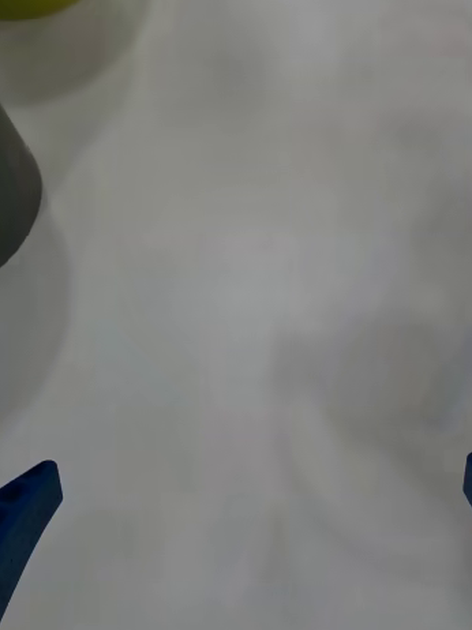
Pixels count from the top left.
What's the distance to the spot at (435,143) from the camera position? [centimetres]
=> 40.0 centimetres
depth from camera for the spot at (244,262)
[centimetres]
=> 38.9 centimetres
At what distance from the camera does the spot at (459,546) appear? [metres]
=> 0.309 metres
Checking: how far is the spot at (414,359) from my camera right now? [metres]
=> 0.349 metres
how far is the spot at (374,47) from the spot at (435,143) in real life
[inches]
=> 4.1 inches
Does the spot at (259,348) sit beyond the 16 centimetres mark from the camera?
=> yes
